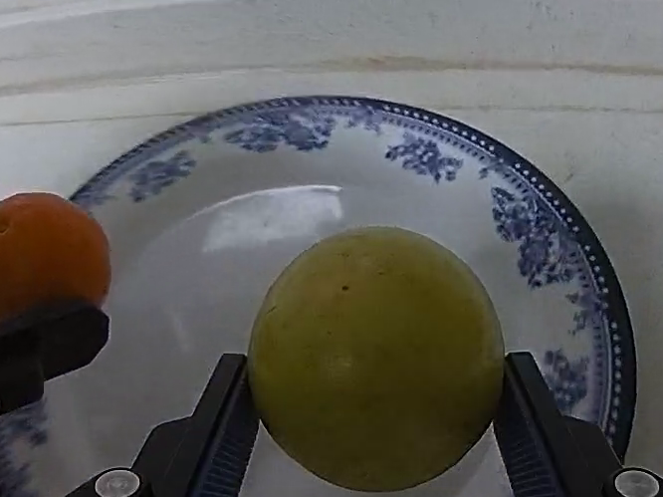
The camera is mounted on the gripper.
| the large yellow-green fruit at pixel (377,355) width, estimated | 4 cm |
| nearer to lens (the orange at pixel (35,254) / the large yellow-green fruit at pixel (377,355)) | The large yellow-green fruit |
